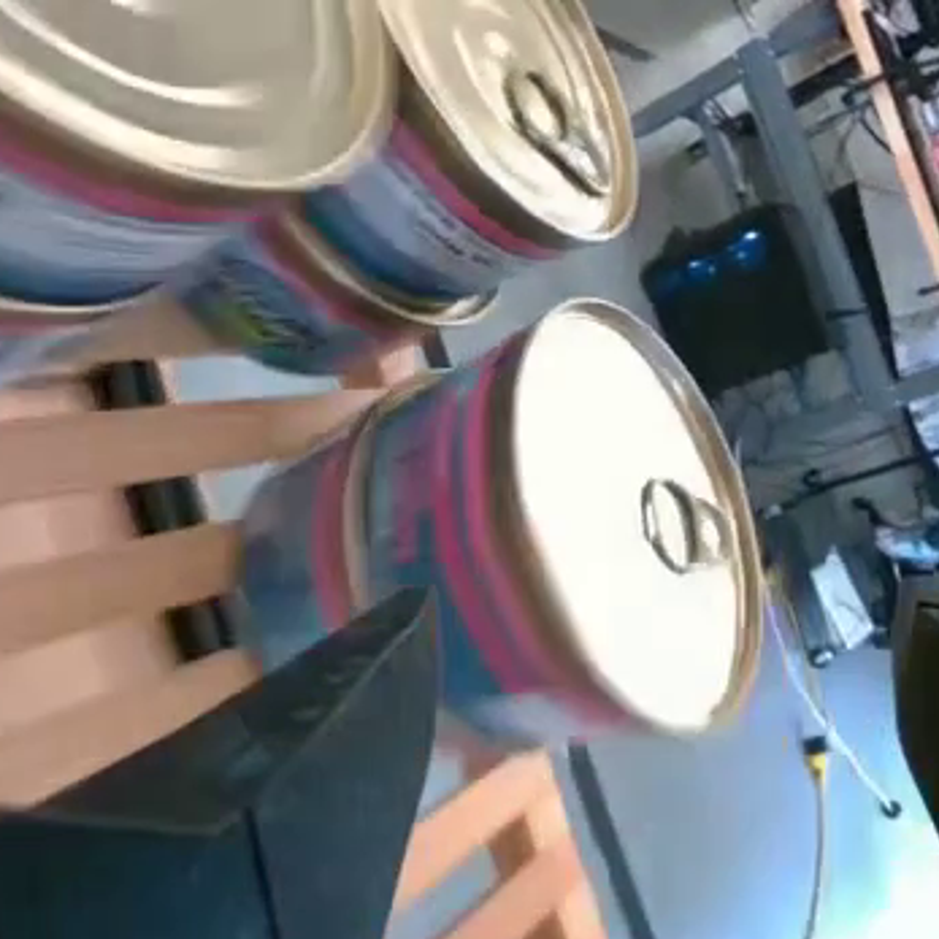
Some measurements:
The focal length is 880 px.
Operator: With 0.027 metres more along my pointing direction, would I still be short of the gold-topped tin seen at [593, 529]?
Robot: Yes.
